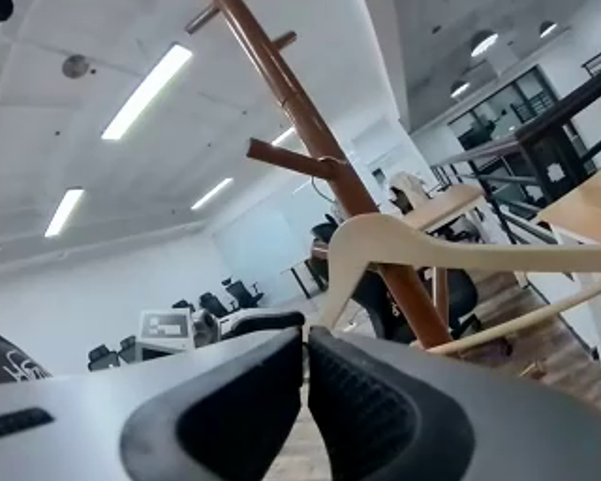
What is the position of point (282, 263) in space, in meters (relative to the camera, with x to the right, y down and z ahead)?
(-0.344, 0.459, 5.545)

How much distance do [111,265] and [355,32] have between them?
5.754m

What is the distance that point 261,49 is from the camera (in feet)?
0.922

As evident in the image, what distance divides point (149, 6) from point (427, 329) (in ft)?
10.043

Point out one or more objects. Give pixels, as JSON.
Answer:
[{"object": "hanger", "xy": [461, 250]}]

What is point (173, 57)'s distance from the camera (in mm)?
1764

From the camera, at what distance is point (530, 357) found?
3.807ft

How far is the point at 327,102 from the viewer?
4.918 meters

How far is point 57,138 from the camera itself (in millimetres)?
2699

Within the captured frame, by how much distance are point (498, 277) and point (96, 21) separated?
4.032 m

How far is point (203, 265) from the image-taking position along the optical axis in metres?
6.253

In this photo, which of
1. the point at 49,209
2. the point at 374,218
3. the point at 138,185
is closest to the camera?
the point at 374,218

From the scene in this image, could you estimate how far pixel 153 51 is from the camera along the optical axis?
7.817 ft

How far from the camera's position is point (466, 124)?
17.178ft

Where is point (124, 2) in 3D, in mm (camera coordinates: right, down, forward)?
(-1557, -1948, 1681)

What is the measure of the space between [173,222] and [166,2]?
14.164 ft

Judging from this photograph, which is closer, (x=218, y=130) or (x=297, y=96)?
(x=297, y=96)

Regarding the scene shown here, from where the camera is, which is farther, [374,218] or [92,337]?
[92,337]
